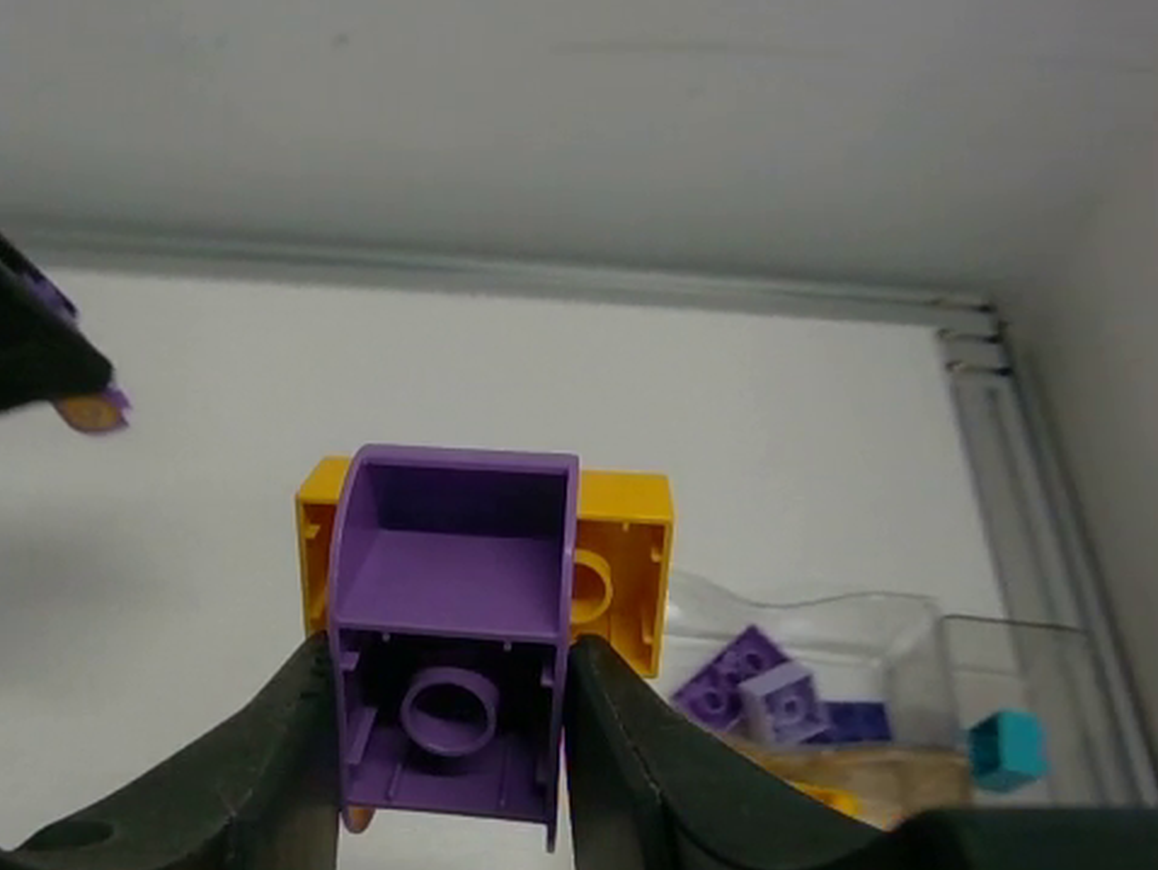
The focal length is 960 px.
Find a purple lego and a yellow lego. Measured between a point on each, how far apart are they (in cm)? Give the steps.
Purple lego: pixel (451, 541), depth ≈ 13.8 cm
Yellow lego: pixel (626, 522), depth ≈ 14.5 cm
Difference across the image ≈ 2.7 cm
Depth difference = 14.5 - 13.8 = 0.7 cm
Straight-line distance = √(difference across the image² + depth difference²) = √(2.7² + 0.7²) = 2.8 cm
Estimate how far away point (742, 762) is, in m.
0.09
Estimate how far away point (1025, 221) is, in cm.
64.8
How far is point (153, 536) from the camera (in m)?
0.55
